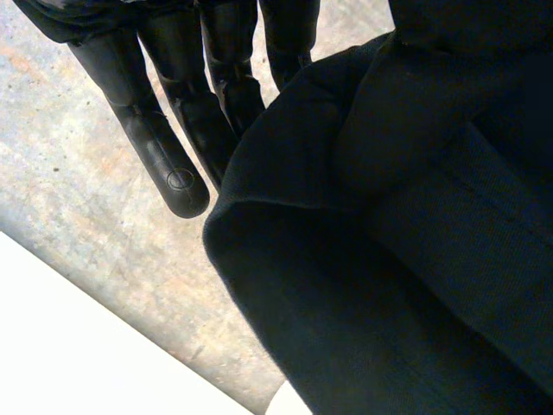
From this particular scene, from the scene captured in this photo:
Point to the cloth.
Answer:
(388,216)

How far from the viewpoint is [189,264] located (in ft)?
1.68

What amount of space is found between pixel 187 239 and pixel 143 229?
68mm

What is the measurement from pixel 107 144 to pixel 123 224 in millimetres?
120

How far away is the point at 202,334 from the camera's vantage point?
0.52 m

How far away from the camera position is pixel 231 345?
1.720 ft

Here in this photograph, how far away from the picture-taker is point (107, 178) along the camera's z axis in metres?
0.50

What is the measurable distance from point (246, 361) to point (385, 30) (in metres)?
0.53

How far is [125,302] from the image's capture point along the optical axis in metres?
0.52

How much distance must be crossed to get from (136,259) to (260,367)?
0.25 meters

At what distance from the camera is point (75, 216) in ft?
1.68

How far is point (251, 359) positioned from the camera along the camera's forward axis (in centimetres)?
52.6

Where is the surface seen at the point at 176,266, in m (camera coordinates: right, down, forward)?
(-0.152, 0.085, 0.512)

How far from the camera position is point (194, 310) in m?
0.52

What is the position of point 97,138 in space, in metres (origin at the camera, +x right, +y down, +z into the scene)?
(-0.265, -0.106, 0.497)
